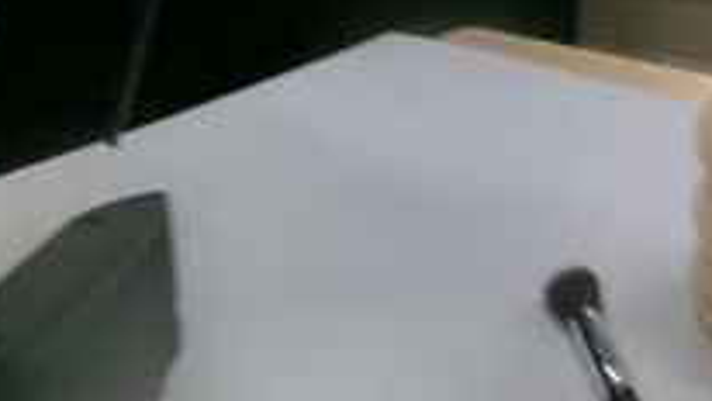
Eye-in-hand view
Operator: So how far is the point at (274, 195) from the point at (375, 195)? In millimetres, please. Digits only.
Robot: 67
Operator: What's farther from the viewpoint: the point at (36, 281) or the point at (437, 126)?
Robot: point at (437, 126)
Operator: Tell me if the point at (67, 254) is beyond 100 mm from the camera.
Robot: No
